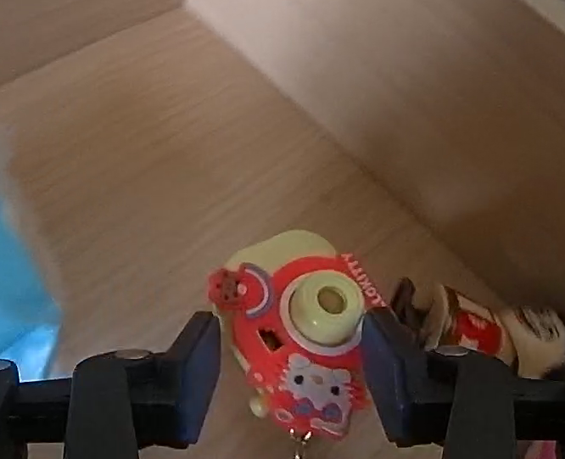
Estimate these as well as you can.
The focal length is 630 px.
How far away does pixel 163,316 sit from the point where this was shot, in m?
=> 0.181 m.
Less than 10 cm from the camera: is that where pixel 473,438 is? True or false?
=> True.
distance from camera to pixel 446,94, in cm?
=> 20.6 cm.
